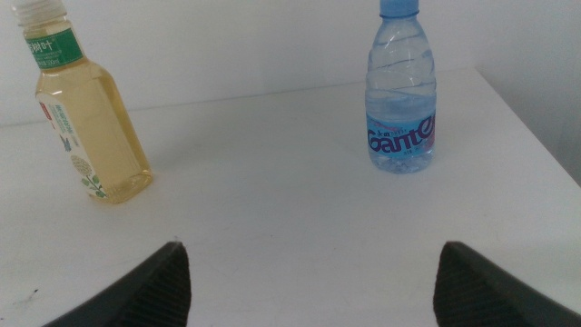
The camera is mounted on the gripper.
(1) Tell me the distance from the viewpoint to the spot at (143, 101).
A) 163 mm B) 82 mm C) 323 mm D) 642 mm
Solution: D) 642 mm
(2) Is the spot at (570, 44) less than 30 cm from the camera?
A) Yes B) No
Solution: B) No
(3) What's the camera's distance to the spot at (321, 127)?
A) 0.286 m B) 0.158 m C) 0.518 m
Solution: C) 0.518 m
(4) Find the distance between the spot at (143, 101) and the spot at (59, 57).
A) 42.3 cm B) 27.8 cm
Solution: B) 27.8 cm
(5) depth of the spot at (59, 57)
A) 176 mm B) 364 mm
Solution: B) 364 mm
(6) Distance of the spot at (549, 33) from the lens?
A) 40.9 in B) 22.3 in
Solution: B) 22.3 in
